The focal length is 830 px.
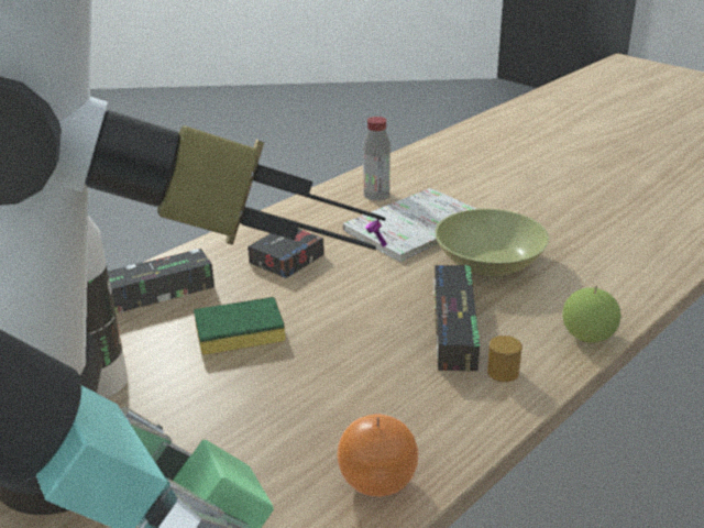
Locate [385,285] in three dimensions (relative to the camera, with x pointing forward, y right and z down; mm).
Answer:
(1110, 45, 29)

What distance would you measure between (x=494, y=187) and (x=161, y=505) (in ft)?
3.39

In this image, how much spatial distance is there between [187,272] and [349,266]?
224 mm

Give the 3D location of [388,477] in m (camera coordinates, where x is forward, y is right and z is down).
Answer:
(0.749, 0.033, 0.194)

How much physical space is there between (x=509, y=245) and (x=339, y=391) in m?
0.39

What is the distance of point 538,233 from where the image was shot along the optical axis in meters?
1.15

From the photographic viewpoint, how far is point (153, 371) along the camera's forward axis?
95.7 centimetres

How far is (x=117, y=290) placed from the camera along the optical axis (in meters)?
1.05

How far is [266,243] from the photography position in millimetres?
1155

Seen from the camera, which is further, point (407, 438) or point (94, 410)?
point (407, 438)

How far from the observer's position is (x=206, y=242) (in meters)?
1.22

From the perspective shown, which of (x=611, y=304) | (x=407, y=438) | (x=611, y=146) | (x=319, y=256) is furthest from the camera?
(x=611, y=146)

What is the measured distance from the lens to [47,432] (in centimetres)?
40.0

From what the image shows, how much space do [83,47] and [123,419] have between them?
0.946 feet

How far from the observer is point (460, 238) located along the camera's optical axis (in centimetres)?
118.6

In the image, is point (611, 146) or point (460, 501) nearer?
point (460, 501)

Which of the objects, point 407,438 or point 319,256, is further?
point 319,256

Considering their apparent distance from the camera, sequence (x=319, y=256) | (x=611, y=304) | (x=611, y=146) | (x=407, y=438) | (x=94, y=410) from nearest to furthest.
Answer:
(x=94, y=410)
(x=407, y=438)
(x=611, y=304)
(x=319, y=256)
(x=611, y=146)

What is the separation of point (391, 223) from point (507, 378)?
1.249 feet

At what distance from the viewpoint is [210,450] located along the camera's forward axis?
504 mm

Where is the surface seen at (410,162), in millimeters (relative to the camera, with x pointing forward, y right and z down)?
(1460, 104, -180)

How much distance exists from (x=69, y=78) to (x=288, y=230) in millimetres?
211

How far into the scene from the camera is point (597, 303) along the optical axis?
95.9cm
